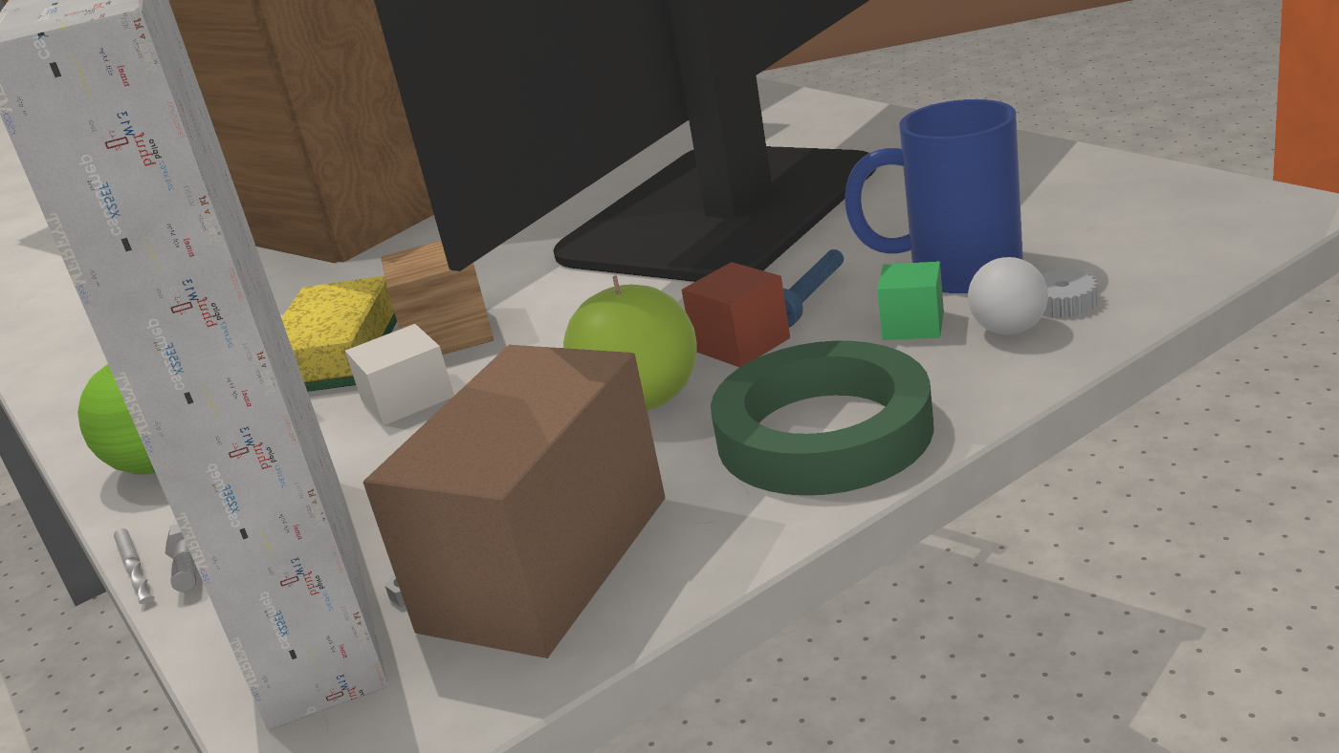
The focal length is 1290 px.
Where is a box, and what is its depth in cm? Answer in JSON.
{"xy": [519, 497], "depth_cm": 51.7}
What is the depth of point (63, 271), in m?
1.096
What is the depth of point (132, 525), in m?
0.704
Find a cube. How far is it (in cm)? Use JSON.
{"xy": [736, 313], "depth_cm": 72.5}
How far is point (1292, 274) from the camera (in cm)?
74.2
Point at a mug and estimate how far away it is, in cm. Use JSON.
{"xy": [951, 188], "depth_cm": 74.2}
